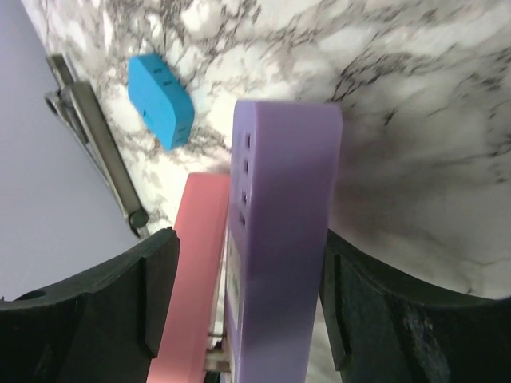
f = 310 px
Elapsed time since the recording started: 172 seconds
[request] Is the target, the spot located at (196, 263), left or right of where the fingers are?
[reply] left
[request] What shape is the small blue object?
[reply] A rectangular block
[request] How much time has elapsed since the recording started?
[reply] 172 seconds
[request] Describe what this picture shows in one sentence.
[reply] Black gripper fingers are around a long purple block above a marble-patterned surface, with a pink block, a small blue block and a dark metallic object nearby.
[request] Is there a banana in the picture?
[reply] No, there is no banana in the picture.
